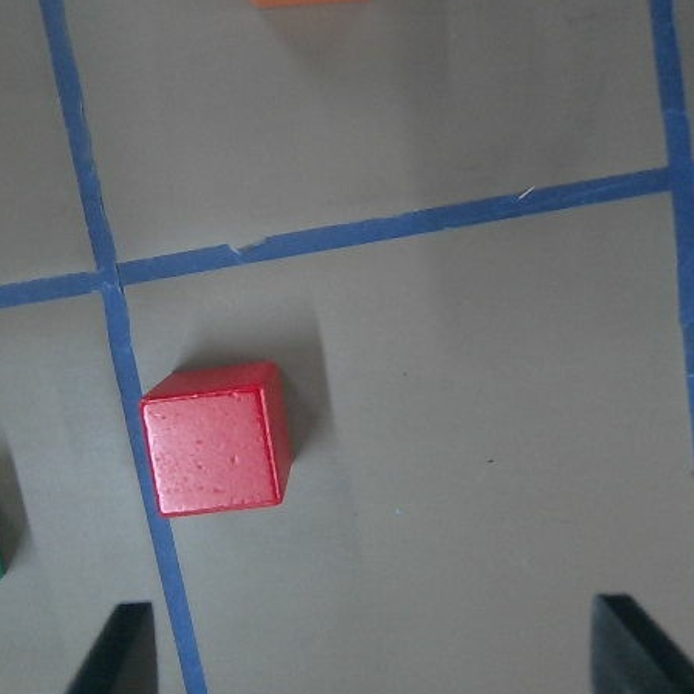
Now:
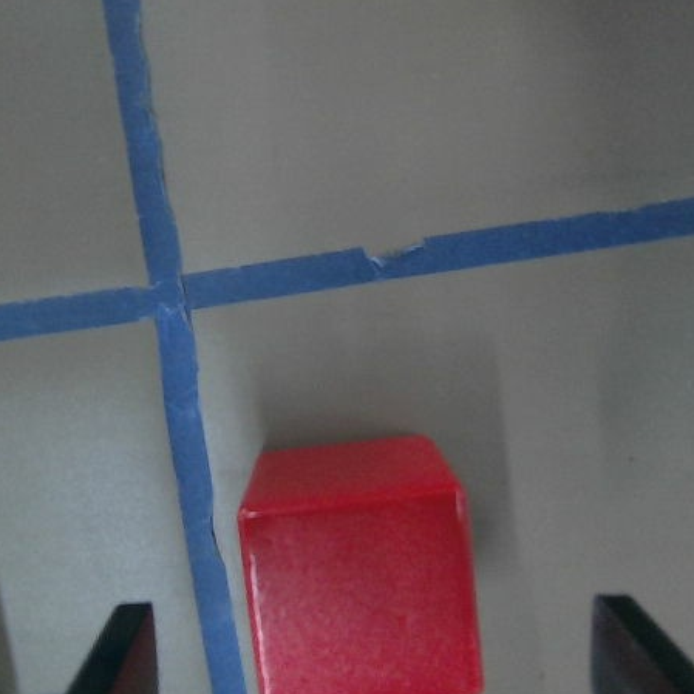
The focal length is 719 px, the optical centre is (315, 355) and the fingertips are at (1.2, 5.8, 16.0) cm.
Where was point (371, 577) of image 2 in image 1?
[216, 436]
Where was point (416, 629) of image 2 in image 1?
[242, 465]
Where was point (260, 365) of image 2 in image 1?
[168, 319]
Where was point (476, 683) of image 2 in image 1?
[279, 496]
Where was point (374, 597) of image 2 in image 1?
[218, 447]
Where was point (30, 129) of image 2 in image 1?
[17, 174]
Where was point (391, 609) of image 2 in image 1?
[228, 454]
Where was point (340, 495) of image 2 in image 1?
[200, 390]
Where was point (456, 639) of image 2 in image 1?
[265, 469]
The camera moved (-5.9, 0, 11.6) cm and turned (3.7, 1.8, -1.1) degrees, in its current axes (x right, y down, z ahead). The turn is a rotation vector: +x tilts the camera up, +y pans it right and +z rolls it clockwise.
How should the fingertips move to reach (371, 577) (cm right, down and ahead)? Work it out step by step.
Same point in image 1: (216, 436)
Lens distortion: small
Corrected for the turn = (216, 436) rotated by (-3.7, -1.8, 1.1) degrees = (190, 482)
Parallax in x = 190 - 371 = -181 px
Pixels from centre = 190 - 315 = -125 px
Depth = (focal length * move right - pixels from centre * move ahead) / parallax = (719 * (-5.9) - (-125) * 11.6) / (-181) = (-4242.1 - (-1450)) / (-181) = -2792.1 / (-181) = 15.4 cm
Right of the camera = (x - centre x) * depth / focal length = (371 - 315) * 15.4 / 719 = 1.2 cm
Down from the camera = (y - centre y) * depth / focal length = (577 - 355) * 15.4 / 719 = 4.8 cm
Offset = (right, down, depth) - fingertips = (1.2, 4.8, 15.4) - (1.2, 5.8, 16.0) = (0.0, -1.0, -0.6) cm
Between the fingers? maybe
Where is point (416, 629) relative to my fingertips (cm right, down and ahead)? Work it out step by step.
Same point in image 1: (242, 465)
Lens distortion: small
Corrected for the turn = (242, 465) rotated by (-3.7, -1.8, 1.1) degrees = (215, 512)
Parallax in x = 215 - 416 = -201 px
Pixels from centre = 215 - 315 = -100 px
Depth = (focal length * move right - pixels from centre * move ahead) / parallax = (719 * (-5.9) - (-100) * 11.6) / (-201) = (-4242.1 - (-1160)) / (-201) = -3082.1 / (-201) = 15.3 cm
Right of the camera = (x - centre x) * depth / focal length = (416 - 315) * 15.3 / 719 = 2.1 cm
Down from the camera = (y - centre y) * depth / focal length = (629 - 355) * 15.3 / 719 = 5.8 cm
Offset = (right, down, depth) - fingertips = (2.1, 5.8, 15.3) - (1.2, 5.8, 16.0) = (0.9, 0.0, -0.7) cm
Between the fingers? yes
